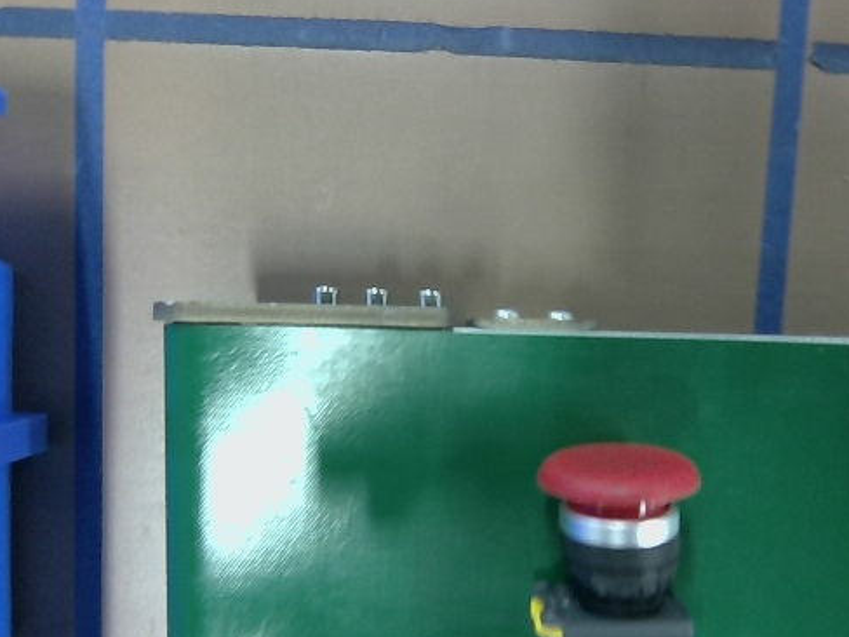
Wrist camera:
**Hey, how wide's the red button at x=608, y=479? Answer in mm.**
21 millimeters

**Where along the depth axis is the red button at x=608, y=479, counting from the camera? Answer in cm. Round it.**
21 centimeters

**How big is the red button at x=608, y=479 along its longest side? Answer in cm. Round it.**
4 centimeters

